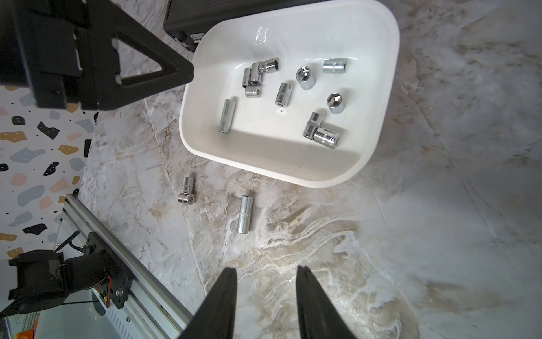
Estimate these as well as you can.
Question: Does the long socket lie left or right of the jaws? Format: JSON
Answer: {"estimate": "left"}

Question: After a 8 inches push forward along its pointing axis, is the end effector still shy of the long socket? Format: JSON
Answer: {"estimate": false}

